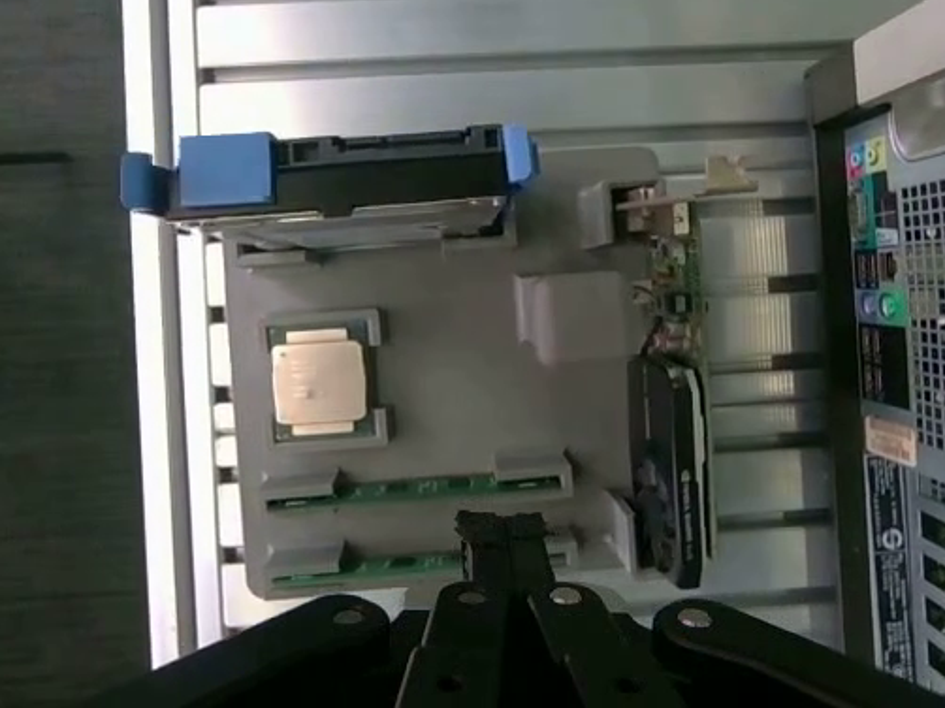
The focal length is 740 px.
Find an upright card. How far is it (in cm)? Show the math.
Pixel: (672, 462)
Opposite edges: (666, 352), (674, 583)
Apparent size = sqrt((674 - 666)^2 + (583 - 352)^2) = 231 px
True size: about 9.4 cm
Depth = focal length * true size / apparent size = 740 * 9.4 / 231 = 30.1 cm
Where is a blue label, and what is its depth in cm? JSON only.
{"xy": [226, 172], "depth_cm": 21.1}
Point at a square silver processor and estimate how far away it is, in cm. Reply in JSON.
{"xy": [322, 377], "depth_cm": 34.8}
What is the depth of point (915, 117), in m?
0.309
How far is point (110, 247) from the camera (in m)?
1.202
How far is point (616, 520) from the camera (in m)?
0.346
